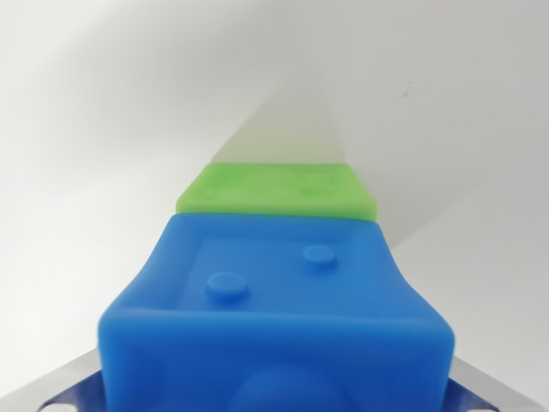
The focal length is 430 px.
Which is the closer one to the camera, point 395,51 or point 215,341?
point 215,341

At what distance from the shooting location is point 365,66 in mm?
153

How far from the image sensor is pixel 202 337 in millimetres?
67

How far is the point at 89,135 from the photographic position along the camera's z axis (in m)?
0.160

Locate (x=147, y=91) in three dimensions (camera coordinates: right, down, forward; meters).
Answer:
(-0.047, -0.041, 0.156)

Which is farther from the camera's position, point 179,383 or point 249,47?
point 249,47

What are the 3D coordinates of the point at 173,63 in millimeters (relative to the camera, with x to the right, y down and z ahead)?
(-38, -51, 153)

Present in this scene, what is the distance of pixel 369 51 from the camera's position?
0.498 feet

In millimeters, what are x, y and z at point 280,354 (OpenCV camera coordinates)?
(0, 23, 68)

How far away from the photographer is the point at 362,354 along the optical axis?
68 millimetres

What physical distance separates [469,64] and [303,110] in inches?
2.36

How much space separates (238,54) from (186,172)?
0.047 m

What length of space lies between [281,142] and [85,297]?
10.3 cm

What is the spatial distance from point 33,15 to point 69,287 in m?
0.103

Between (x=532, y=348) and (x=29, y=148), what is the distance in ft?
0.715

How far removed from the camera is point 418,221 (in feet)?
0.558

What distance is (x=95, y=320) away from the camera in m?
0.183

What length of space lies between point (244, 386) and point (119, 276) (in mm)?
123

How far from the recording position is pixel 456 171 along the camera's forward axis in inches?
6.47

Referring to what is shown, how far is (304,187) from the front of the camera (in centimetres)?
13.1

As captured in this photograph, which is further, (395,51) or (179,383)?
(395,51)
